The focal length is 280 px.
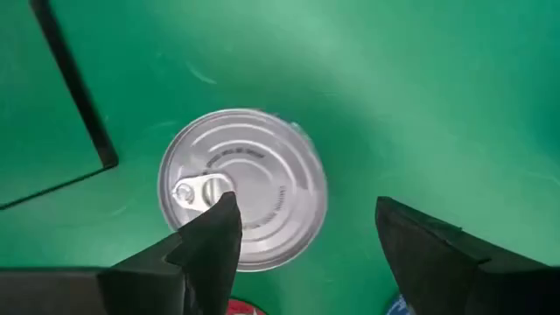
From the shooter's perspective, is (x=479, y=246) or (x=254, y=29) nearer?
(x=479, y=246)

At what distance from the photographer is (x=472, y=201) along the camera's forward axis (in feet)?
0.54

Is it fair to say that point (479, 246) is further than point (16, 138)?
No

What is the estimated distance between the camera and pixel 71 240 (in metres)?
0.20

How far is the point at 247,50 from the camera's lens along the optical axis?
0.526 ft

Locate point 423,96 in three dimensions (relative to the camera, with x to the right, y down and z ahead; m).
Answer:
(0.077, -0.034, 0.155)

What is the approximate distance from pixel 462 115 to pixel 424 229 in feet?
0.35

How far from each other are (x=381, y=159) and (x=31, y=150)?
0.23 metres

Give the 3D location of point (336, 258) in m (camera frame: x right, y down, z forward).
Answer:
(0.034, 0.063, 0.181)

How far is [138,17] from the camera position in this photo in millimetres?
163

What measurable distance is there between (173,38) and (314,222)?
0.13 meters

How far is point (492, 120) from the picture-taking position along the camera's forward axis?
153 mm

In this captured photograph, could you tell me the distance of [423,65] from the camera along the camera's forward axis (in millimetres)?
151

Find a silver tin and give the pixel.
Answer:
[242, 199]

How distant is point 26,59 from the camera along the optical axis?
0.17m

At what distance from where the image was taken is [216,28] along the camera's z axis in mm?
160

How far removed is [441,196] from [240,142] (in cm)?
12.0
